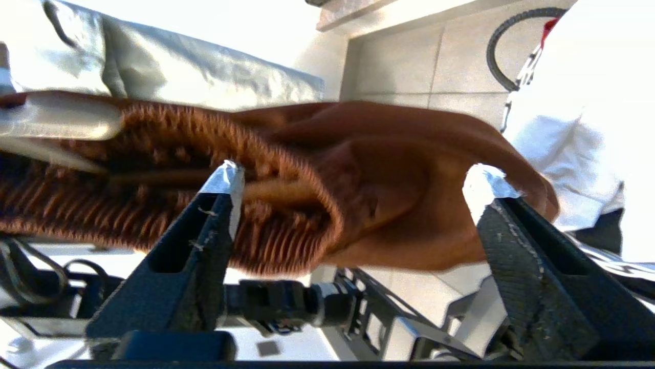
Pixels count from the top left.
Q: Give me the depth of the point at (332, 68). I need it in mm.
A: 1648mm or so.
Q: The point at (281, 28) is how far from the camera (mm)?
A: Around 1506mm.
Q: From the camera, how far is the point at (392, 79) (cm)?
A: Depth: 141.1cm.
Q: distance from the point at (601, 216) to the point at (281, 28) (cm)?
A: I'd say 143.3cm.
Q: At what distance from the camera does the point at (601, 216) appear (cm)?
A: It's about 44.3cm away.
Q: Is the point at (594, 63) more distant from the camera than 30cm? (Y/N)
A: Y
